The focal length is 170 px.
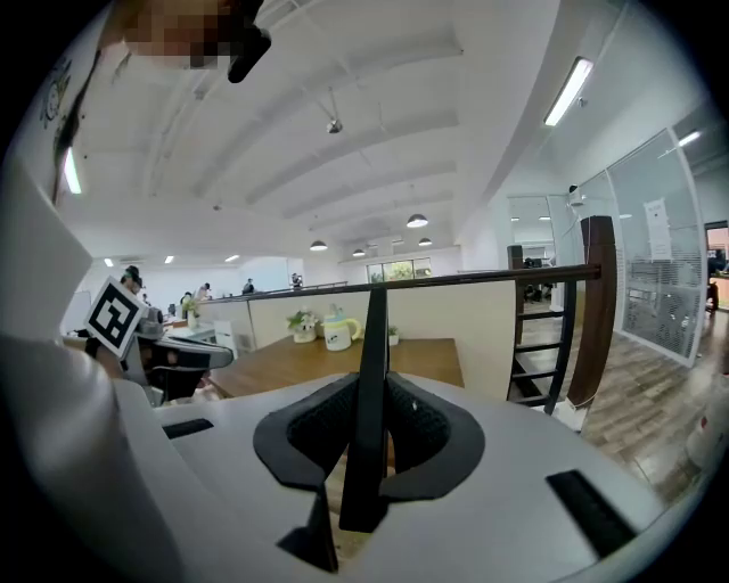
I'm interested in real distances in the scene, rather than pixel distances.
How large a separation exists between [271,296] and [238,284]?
15.162ft

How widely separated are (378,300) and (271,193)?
5.043 metres

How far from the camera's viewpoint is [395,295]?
32.26 inches

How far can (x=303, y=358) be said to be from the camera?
2.337 ft

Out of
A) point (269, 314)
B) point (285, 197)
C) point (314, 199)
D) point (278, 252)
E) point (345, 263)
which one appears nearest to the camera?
point (269, 314)

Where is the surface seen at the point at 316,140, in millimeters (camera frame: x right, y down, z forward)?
(-1001, -2701, 2467)

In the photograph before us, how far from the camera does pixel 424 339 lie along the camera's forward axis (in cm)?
77.7

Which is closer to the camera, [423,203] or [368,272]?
[423,203]

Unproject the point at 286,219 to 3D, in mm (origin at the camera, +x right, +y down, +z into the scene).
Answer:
(-2647, -2188, 4837)

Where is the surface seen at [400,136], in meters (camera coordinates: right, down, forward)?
(0.535, -2.817, 2.518)

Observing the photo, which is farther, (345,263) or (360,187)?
(345,263)

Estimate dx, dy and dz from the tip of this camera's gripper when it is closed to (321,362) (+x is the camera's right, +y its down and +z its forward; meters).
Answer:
(-0.196, 0.250, 0.555)

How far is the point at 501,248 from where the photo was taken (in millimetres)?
2597

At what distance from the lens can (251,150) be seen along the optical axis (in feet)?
7.467

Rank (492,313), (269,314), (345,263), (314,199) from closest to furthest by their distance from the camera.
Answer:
(492,313) < (269,314) < (314,199) < (345,263)

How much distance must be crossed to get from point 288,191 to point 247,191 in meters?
1.050

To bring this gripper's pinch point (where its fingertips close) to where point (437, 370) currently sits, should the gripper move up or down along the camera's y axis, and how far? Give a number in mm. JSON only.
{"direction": "down", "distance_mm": 212}

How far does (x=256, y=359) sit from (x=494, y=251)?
367.3cm

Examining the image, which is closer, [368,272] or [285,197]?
[285,197]

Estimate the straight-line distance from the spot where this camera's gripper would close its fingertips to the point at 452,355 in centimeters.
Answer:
60.0

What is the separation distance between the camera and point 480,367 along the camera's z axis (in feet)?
2.270

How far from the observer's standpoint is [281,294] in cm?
109.8

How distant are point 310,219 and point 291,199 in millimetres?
1135

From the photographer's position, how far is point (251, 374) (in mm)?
565

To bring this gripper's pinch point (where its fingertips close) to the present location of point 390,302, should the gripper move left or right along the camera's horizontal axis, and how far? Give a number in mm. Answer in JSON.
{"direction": "right", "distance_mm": 100}

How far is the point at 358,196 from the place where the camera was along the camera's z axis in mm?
4428

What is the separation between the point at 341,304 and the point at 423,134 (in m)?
3.497
